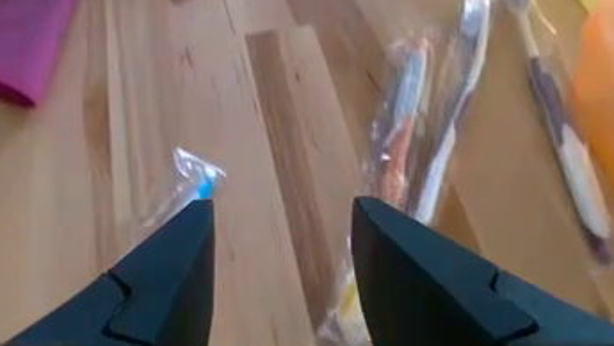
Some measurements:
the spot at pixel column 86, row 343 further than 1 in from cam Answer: Yes.
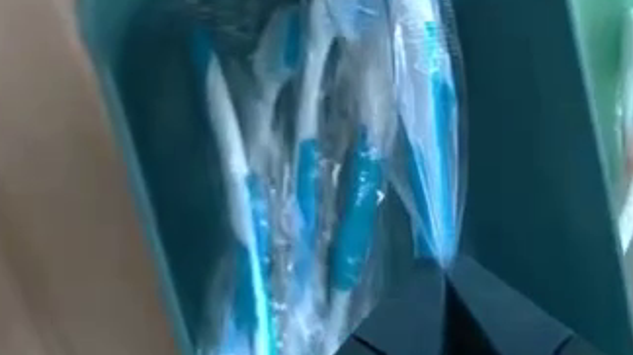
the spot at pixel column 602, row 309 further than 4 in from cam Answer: Yes.
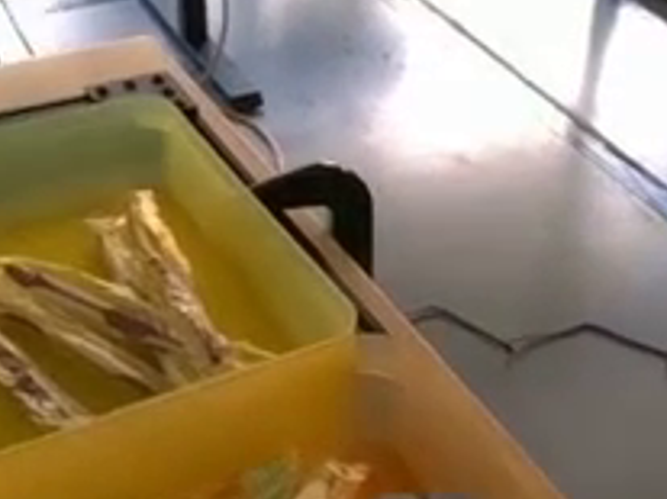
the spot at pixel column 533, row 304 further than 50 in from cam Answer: Yes.
